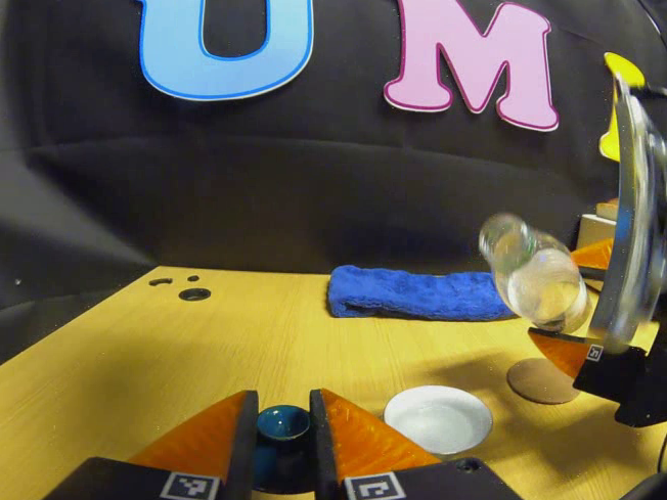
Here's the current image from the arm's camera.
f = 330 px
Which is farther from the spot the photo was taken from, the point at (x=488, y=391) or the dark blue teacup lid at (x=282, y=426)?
It's the point at (x=488, y=391).
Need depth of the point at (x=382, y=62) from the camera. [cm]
It's about 40.7 centimetres away.
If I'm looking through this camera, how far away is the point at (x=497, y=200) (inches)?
20.2 inches from the camera.
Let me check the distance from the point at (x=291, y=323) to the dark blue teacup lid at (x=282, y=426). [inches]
About 12.0 inches.
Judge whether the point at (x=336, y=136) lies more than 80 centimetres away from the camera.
Nope.
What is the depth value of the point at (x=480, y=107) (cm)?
The camera is 43.4 centimetres from the point at (x=480, y=107).
